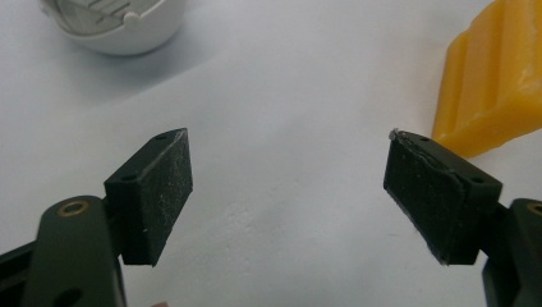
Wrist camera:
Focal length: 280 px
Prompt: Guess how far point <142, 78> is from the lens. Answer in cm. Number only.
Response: 19.0

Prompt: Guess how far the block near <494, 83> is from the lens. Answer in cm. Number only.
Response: 15.8

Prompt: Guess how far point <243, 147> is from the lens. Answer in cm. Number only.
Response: 17.8

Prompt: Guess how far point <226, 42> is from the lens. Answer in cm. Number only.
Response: 21.2

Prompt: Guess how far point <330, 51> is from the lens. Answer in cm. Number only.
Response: 22.0

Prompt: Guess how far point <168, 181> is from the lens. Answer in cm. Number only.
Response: 8.7

